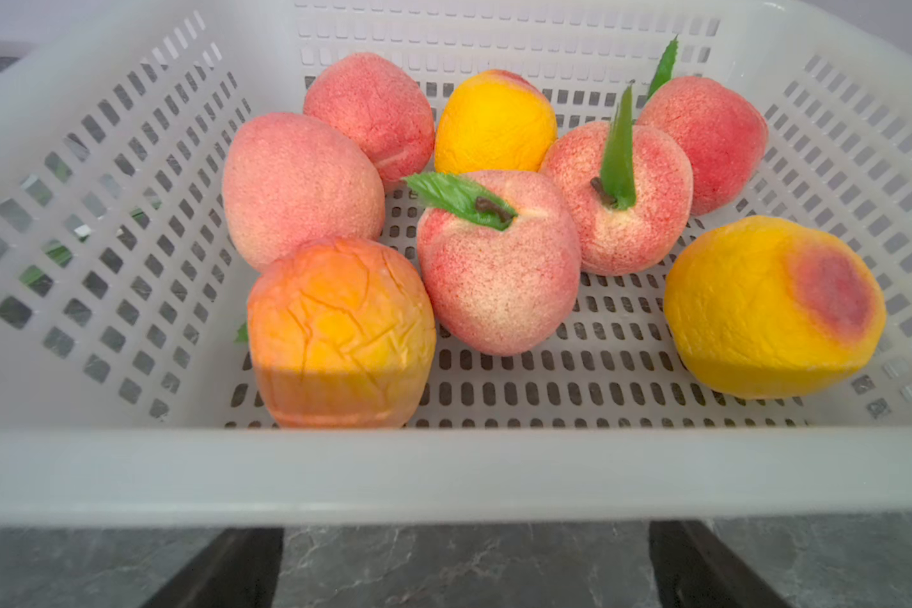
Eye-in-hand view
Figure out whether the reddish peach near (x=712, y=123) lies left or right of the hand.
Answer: Easy: right.
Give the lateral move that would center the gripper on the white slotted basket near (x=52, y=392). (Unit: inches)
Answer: Approximately 4.5 inches left.
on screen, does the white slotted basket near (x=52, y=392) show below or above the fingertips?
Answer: The white slotted basket near (x=52, y=392) appears above the fingertips in the photo.
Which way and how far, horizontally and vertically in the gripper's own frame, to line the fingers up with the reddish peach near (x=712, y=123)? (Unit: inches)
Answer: Go 5.0 inches right and 2.3 inches up.
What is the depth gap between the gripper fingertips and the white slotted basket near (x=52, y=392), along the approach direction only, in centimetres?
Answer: Approximately 3.0 centimetres.
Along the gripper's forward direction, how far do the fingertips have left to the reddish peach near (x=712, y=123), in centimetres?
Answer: It's 17.0 centimetres.
